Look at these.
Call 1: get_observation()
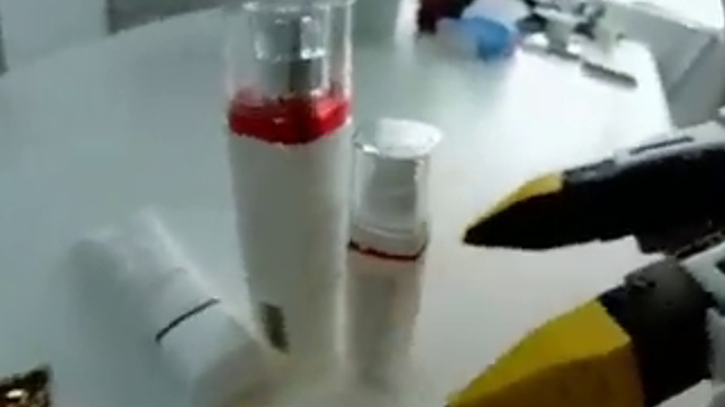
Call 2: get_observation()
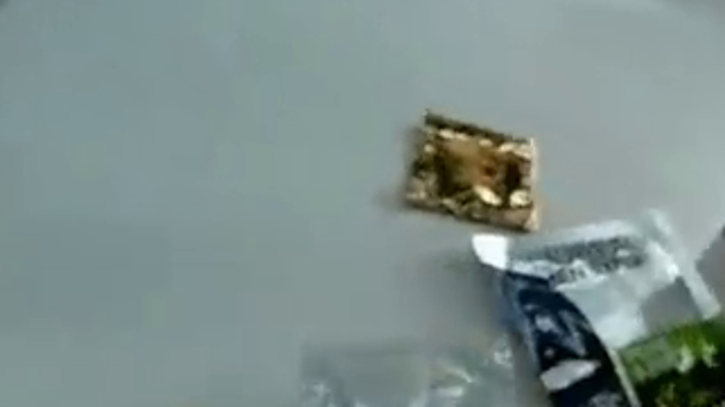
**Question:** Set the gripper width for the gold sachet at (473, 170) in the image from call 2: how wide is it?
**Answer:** 6 cm

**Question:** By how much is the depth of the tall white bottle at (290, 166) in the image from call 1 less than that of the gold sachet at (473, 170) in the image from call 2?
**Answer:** 7 cm

